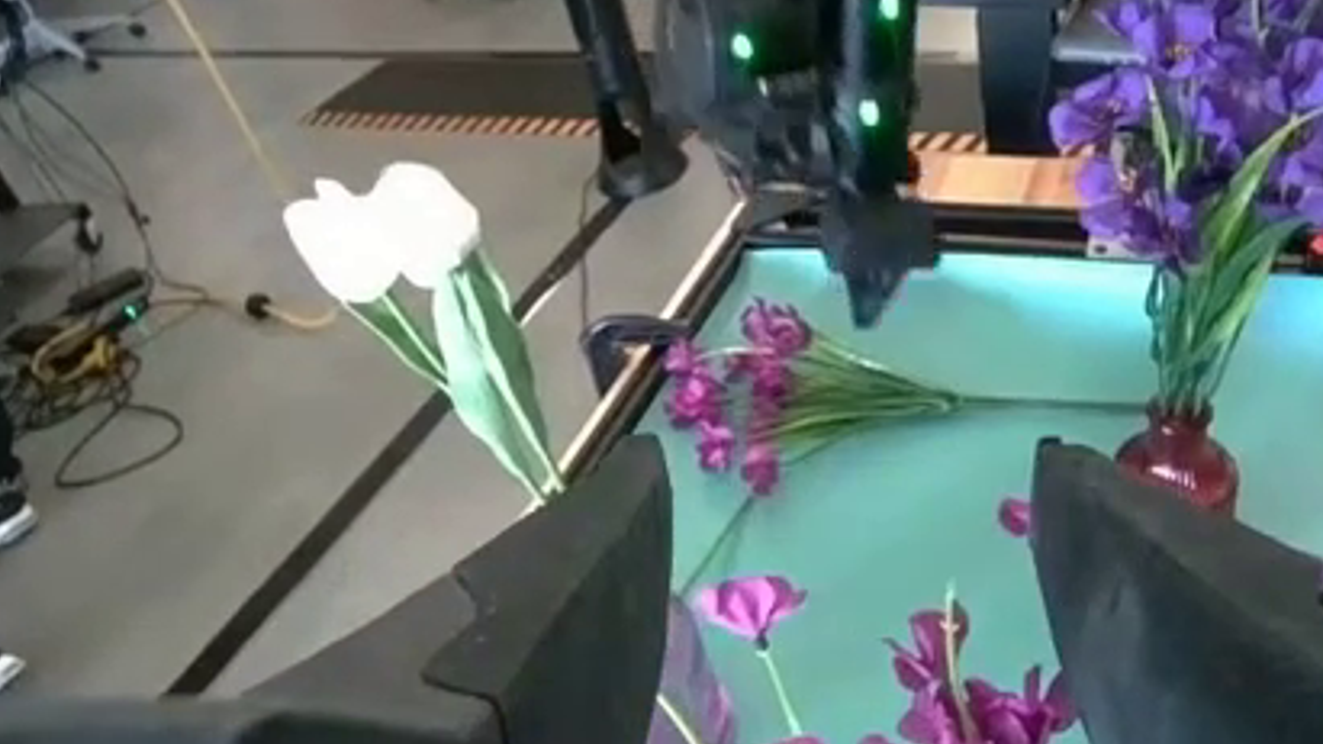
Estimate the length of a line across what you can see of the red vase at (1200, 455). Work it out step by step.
Physical size ≈ 5.2 cm
Edges: (1146, 428), (1238, 474)
Size in the image = √((1238 − 1146)² + (474 − 428)²) = 103 px
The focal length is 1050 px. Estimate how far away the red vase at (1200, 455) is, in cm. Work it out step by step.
Distance from the camera = focal length × physical size / size in the image = 1050 × 5.2 / 103 = 53.0 cm
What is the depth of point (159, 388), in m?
2.44
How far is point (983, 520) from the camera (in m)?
0.62
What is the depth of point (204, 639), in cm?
181.2
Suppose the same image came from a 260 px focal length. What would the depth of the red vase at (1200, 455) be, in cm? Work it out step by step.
Distance from the camera = focal length × physical size / size in the image = 260 × 5.2 / 103 = 13.1 cm
